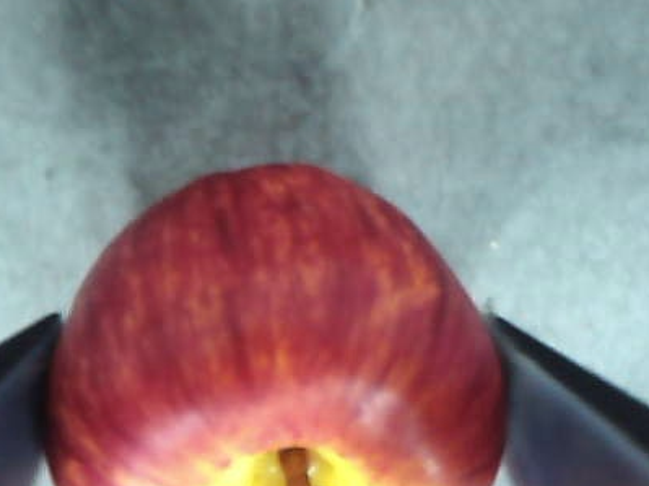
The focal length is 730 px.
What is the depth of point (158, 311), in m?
0.094
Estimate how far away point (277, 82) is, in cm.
14.6
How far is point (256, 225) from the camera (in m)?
0.100
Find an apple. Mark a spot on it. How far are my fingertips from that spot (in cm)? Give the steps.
Where the fingertips would meet: at (279, 332), depth ≈ 13.4 cm
Apple: at (275, 355), depth ≈ 9.1 cm
Ahead = object depth - fingertip depth = 9.1 - 13.4 = -4.3 cm
Right of the fingertips ≈ 0.0 cm
Down from the fingertips ≈ -0.6 cm
Total distance = sqrt(ahead^2 + right^2 + down^2) = sqrt((-4.3)^2 + 0.0^2 + (-0.6)^2) = 4.3 cm
